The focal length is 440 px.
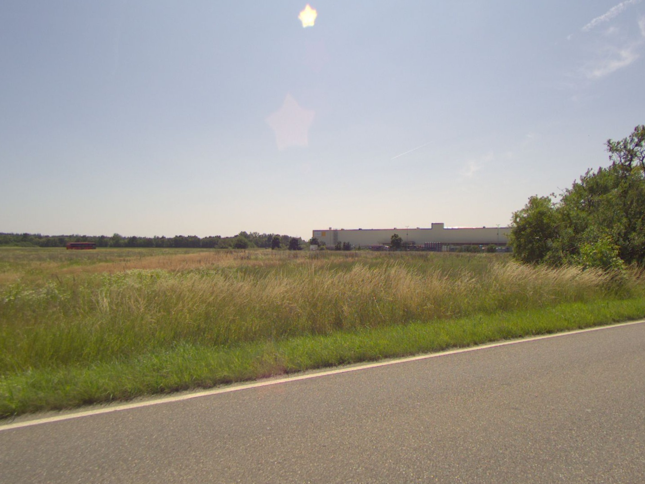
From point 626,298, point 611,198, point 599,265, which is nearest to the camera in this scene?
point 626,298

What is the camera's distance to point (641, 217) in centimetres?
1831

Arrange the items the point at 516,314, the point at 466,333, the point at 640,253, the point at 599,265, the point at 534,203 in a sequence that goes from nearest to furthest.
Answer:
the point at 466,333, the point at 516,314, the point at 599,265, the point at 640,253, the point at 534,203

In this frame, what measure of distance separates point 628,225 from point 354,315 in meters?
15.0

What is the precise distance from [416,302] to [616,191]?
13951mm

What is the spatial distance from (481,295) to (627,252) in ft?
32.7

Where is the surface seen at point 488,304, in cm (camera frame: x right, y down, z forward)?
(397, 144, 1091)

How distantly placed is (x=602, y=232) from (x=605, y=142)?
6.56 meters

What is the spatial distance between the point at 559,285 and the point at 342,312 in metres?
7.62

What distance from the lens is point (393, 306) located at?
973cm

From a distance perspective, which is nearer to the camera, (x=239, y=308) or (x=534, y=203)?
(x=239, y=308)

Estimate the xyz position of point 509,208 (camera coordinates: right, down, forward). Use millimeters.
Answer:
(10408, -1790, 25353)

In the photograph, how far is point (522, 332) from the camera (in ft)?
26.7

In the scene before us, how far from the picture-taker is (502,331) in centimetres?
797

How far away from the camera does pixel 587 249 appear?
15.3 meters

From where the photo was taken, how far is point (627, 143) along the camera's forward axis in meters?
21.5

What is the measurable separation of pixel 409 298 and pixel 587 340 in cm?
345

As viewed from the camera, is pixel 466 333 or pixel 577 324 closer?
pixel 466 333

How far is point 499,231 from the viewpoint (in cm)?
2772

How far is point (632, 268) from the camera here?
17891 millimetres

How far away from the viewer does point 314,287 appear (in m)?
8.24

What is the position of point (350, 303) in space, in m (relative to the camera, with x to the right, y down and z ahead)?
(0.57, 1.24, 9.28)

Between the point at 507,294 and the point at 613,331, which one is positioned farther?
the point at 507,294
